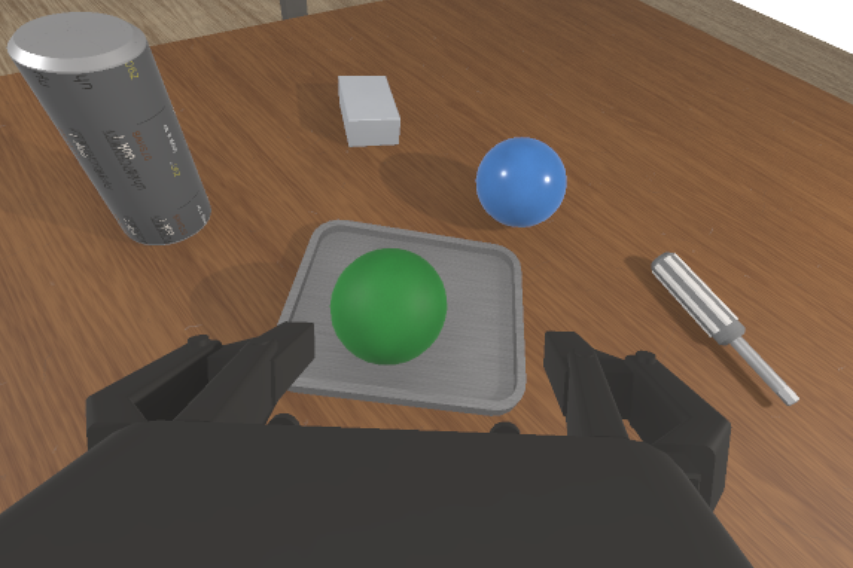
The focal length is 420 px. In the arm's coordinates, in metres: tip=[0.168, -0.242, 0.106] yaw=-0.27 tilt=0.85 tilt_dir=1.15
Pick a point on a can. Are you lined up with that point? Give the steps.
Can: pixel (115, 121)
Going straight down, the gripper lands at: (398, 455)
Offset right in the image ≈ -0.163 m
Offset up in the image ≈ 0.118 m
Image right, in the arm's axes = (cos(yaw), sin(yaw)) = (cos(-0.27), sin(-0.27)) = (0.964, -0.267)
Image up, in the arm's axes = (-sin(yaw), cos(yaw)) = (0.267, 0.964)
Move = offset right · image right + offset up · image up = -0.163 · (0.964, -0.267) + 0.118 · (0.267, 0.964) = (-0.126, 0.157) m
Target = tip + move = (0.168, -0.242) + (-0.126, 0.157) = (0.042, -0.085) m
Length of the move = √((-0.126)² + 0.157²) = 0.201 m
Lined up (within 0.02 m)? 0.201 ≥ 0.02, so no
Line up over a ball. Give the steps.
Ball: pixel (389, 307)
Going straight down, the gripper lands at: (398, 455)
Offset right in the image ≈ -0.016 m
Offset up in the image ≈ 0.053 m
Image right, in the arm's axes = (cos(yaw), sin(yaw)) = (cos(-0.27), sin(-0.27)) = (0.964, -0.267)
Image up, in the arm's axes = (-sin(yaw), cos(yaw)) = (0.267, 0.964)
Move = offset right · image right + offset up · image up = -0.016 · (0.964, -0.267) + 0.053 · (0.267, 0.964) = (-0.001, 0.055) m
Target = tip + move = (0.168, -0.242) + (-0.001, 0.055) = (0.167, -0.187) m
Length of the move = √((-0.001)² + 0.055²) = 0.055 m
Already lined up (within 0.02 m)? 0.055 ≥ 0.02, so no
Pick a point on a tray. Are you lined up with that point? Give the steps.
Tray: pixel (468, 341)
Going straight down, the gripper lands at: (398, 455)
Offset right in the image ≈ 0.037 m
Offset up in the image ≈ 0.070 m
Image right, in the arm's axes = (cos(yaw), sin(yaw)) = (cos(-0.27), sin(-0.27)) = (0.964, -0.267)
Image up, in the arm's axes = (-sin(yaw), cos(yaw)) = (0.267, 0.964)
Move = offset right · image right + offset up · image up = 0.037 · (0.964, -0.267) + 0.070 · (0.267, 0.964) = (0.054, 0.058) m
Target = tip + move = (0.168, -0.242) + (0.054, 0.058) = (0.222, -0.184) m
Length of the move = √(0.054² + 0.058²) = 0.079 m
Lined up (within 0.02 m)? 0.079 ≥ 0.02, so no
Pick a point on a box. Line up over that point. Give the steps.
Box: pixel (368, 110)
Going straight down, the gripper lands at: (398, 455)
Offset right in the image ≈ -0.062 m
Offset up in the image ≈ 0.265 m
Image right, in the arm's axes = (cos(yaw), sin(yaw)) = (cos(-0.27), sin(-0.27)) = (0.964, -0.267)
Image up, in the arm's axes = (-sin(yaw), cos(yaw)) = (0.267, 0.964)
Move = offset right · image right + offset up · image up = -0.062 · (0.964, -0.267) + 0.265 · (0.267, 0.964) = (0.011, 0.272) m
Target = tip + move = (0.168, -0.242) + (0.011, 0.272) = (0.179, 0.030) m
Length of the move = √(0.011² + 0.272²) = 0.272 m
Already lined up (within 0.02 m)? 0.272 ≥ 0.02, so no
